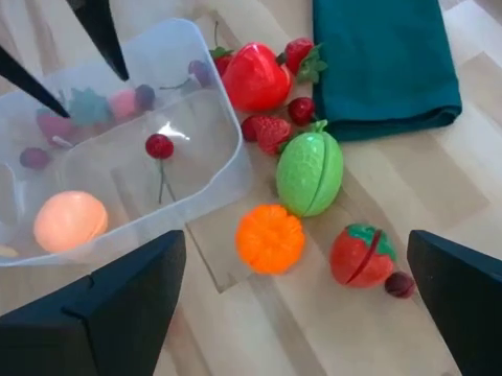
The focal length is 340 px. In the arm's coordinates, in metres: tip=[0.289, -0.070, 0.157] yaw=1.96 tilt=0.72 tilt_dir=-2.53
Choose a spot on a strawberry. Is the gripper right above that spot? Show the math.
Strawberry: pixel (362, 254)
Where the gripper would land: (328, 281)
Error right in the image ≈ 0.024 m
Error up in the image ≈ 0.015 m
Image right, in the arm's axes = (cos(yaw), sin(yaw)) = (cos(1.96), sin(1.96)) = (-0.379, 0.925)
Image up, in the arm's axes = (-sin(yaw), cos(yaw)) = (-0.925, -0.379)
Move = error right × image right + error up × image up = 0.024 × (-0.379, 0.925) + 0.015 × (-0.925, -0.379) = (-0.023, 0.017) m
Goal = tip + move = (0.289, -0.070) + (-0.023, 0.017) = (0.266, -0.053) m
Length of the move = √((-0.023)² + 0.017²) = 0.029 m
Lined up (within 0.02 m)? 0.029 ≥ 0.02, so no
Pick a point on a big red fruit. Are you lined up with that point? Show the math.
Big red fruit: pixel (254, 76)
Where the gripper would land: (328, 281)
Error right in the image ≈ -0.051 m
Error up in the image ≈ 0.160 m
Image right, in the arm's axes = (cos(yaw), sin(yaw)) = (cos(1.96), sin(1.96)) = (-0.379, 0.925)
Image up, in the arm's axes = (-sin(yaw), cos(yaw)) = (-0.925, -0.379)
Move = error right × image right + error up × image up = -0.051 × (-0.379, 0.925) + 0.160 × (-0.925, -0.379) = (-0.129, -0.108) m
Goal = tip + move = (0.289, -0.070) + (-0.129, -0.108) = (0.160, -0.178) m
Length of the move = √((-0.129)² + (-0.108)²) = 0.168 m
Lined up (within 0.02 m)? 0.168 ≥ 0.02, so no
